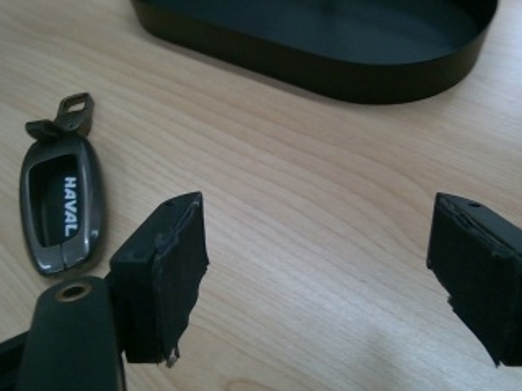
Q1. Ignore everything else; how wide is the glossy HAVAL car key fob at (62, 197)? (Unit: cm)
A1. 4.0 cm

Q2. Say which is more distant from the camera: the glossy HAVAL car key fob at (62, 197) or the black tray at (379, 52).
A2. the black tray

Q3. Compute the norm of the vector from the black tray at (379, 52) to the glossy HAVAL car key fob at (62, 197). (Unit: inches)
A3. 8.6 in

